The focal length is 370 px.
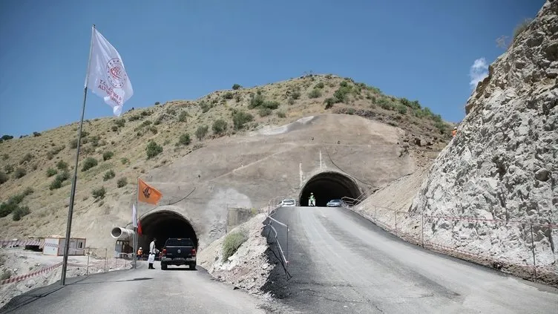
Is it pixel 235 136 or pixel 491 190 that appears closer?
pixel 491 190

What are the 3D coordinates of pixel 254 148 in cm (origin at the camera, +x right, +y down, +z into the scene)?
(-286, -94, 4294)

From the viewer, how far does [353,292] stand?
938 centimetres

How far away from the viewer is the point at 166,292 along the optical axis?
10922 mm

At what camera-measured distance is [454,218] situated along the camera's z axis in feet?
47.1

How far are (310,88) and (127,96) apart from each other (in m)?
54.9

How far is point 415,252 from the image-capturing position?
14.5m

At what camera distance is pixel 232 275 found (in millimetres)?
15039

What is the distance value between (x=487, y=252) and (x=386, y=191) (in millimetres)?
20712

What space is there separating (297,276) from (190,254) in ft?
37.9

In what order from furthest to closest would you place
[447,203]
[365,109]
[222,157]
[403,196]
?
[365,109]
[222,157]
[403,196]
[447,203]

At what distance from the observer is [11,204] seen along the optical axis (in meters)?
48.1

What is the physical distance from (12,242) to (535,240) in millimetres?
41365

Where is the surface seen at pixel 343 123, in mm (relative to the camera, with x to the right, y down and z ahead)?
(7915, -4118, 46000)

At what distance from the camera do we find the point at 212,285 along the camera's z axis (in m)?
13.0

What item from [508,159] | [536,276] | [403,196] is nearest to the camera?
[536,276]

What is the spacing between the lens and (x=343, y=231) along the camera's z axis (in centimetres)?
2044

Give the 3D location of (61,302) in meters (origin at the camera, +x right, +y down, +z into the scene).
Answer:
(-5.40, 3.62, 9.29)

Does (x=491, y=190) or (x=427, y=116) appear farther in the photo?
(x=427, y=116)

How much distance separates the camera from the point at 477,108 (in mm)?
16578

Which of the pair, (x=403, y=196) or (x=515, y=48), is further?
(x=403, y=196)

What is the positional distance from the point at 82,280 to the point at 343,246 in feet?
34.5

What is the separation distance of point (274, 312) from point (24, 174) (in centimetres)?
7600
